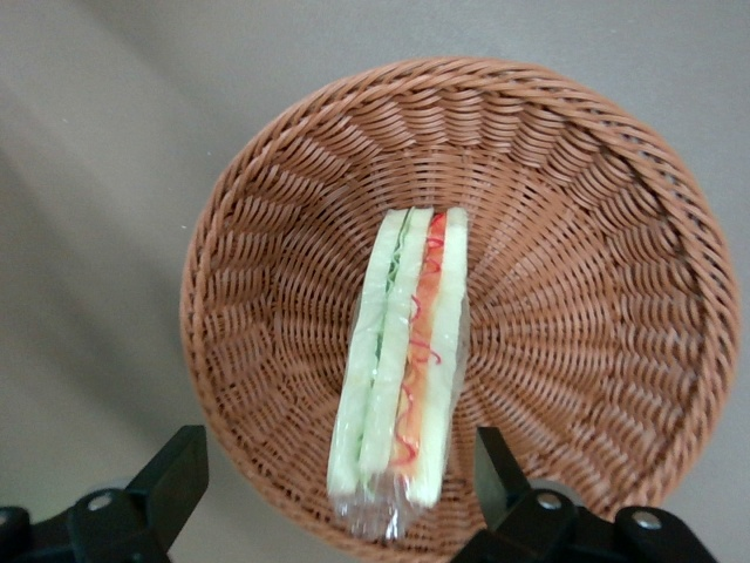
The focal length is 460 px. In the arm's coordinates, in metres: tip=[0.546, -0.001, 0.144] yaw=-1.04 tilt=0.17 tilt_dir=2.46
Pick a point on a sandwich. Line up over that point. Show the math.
Sandwich: at (403, 364)
Going straight down, the gripper lands at: (362, 390)
Gap right in the picture ≈ 0.017 m
Gap up in the picture ≈ 0.010 m
Picture right, in the arm's axes = (cos(yaw), sin(yaw)) = (cos(-1.04), sin(-1.04)) = (0.506, -0.862)
Picture up, in the arm's axes = (-sin(yaw), cos(yaw)) = (0.862, 0.506)
Move = gap right × picture right + gap up × picture up = 0.017 × (0.506, -0.862) + 0.010 × (0.862, 0.506) = (0.017, -0.010) m
Goal = tip + move = (0.546, -0.001) + (0.017, -0.010) = (0.563, -0.011) m
Length of the move = √(0.017² + (-0.010)²) = 0.01972 m
Lined up already (within 0.02 m)? 0.01972 < 0.02, so yes
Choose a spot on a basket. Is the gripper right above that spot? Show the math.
Basket: at (586, 236)
Going straight down, the gripper lands at: (362, 390)
Gap right in the picture ≈ 0.114 m
Gap up in the picture ≈ 0.057 m
Picture right, in the arm's axes = (cos(yaw), sin(yaw)) = (cos(-1.04), sin(-1.04)) = (0.506, -0.862)
Picture up, in the arm's axes = (-sin(yaw), cos(yaw)) = (0.862, 0.506)
Move = gap right × picture right + gap up × picture up = 0.114 × (0.506, -0.862) + 0.057 × (0.862, 0.506) = (0.107, -0.069) m
Goal = tip + move = (0.546, -0.001) + (0.107, -0.069) = (0.653, -0.070) m
Length of the move = √(0.107² + (-0.069)²) = 0.127 m
Lined up (within 0.02 m)? 0.127 ≥ 0.02, so no
